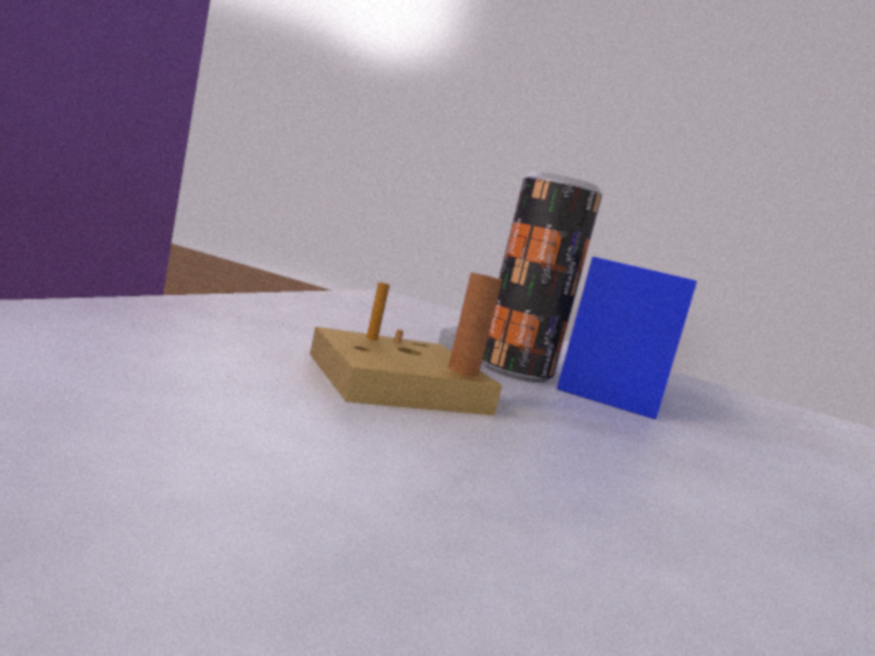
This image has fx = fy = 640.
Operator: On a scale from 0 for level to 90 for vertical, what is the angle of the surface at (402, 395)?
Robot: 90 degrees
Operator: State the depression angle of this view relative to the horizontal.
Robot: 9 degrees
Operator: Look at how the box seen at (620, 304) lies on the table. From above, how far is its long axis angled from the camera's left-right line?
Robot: 69 degrees
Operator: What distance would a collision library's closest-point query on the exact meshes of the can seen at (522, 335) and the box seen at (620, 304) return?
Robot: 0.6 cm
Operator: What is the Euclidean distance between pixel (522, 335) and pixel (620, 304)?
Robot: 6.4 cm
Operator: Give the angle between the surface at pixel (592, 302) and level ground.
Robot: 90 degrees
